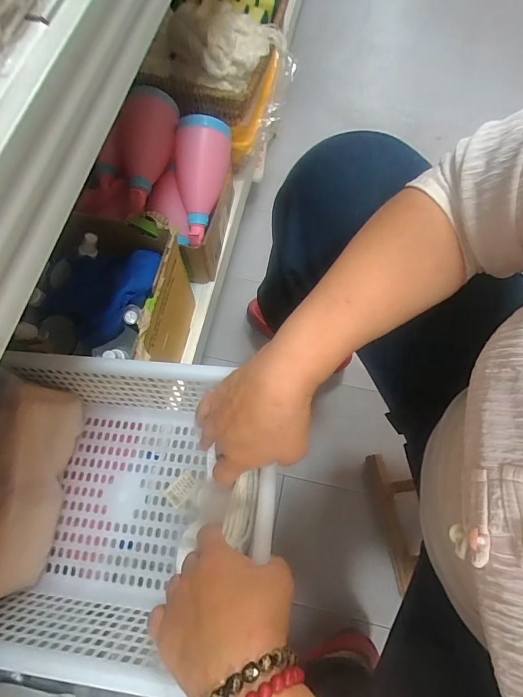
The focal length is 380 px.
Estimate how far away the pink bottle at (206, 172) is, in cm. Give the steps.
Opposite edges: (198, 114), (198, 246)
Real size ≈ 20.1 cm
Size in pixels = 246 - 114 = 132 px
Distance = focal length × real size / size in pixels = 380 × 20.1 / 132 = 57.9 cm
